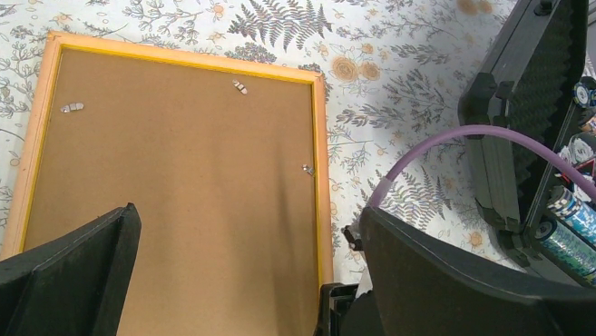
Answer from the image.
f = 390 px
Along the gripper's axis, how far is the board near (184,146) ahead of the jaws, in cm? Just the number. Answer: 22.5
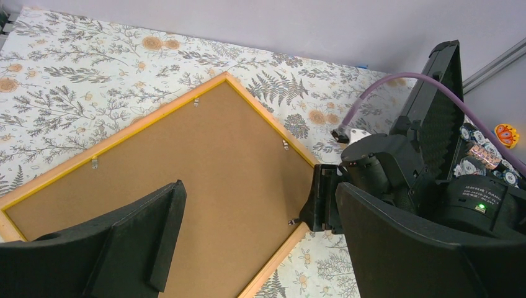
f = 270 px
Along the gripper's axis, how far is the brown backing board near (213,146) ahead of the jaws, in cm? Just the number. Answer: 23.6
